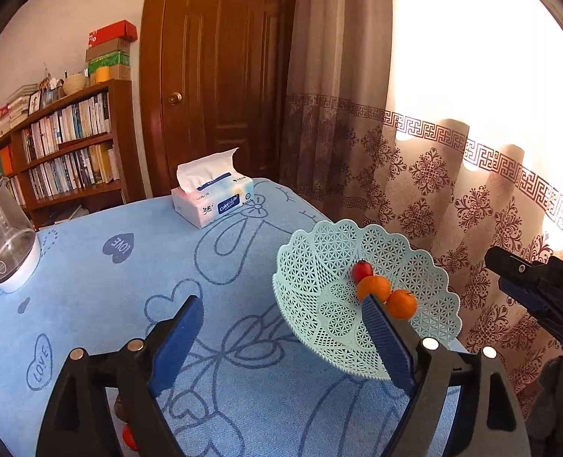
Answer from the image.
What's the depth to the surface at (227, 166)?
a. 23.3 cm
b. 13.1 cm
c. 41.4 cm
c.
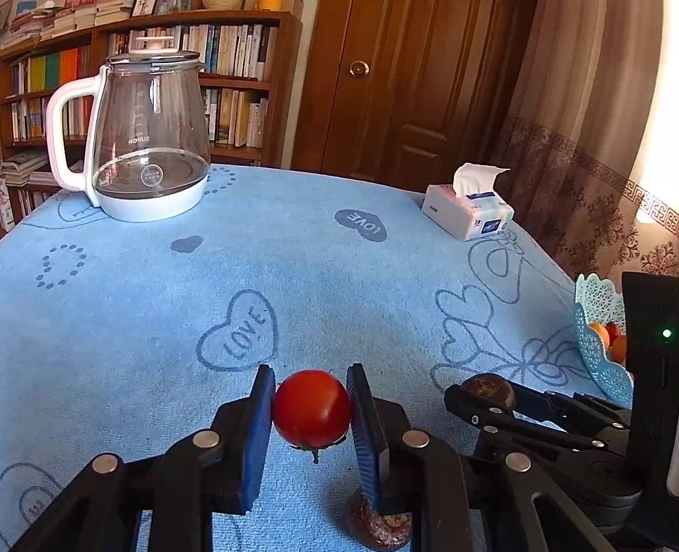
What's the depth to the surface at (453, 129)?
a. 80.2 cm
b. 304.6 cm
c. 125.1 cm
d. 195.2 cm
c.
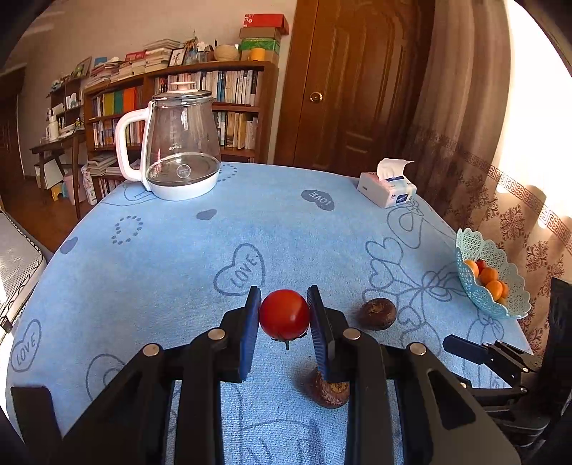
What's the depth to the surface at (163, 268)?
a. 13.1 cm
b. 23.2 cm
b.
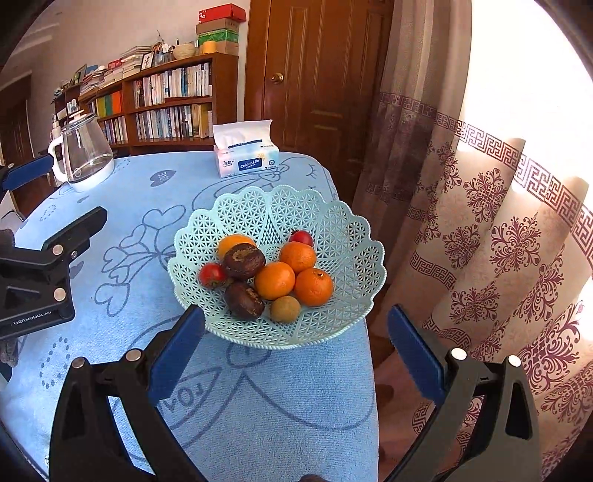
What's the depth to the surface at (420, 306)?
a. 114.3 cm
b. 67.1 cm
b.
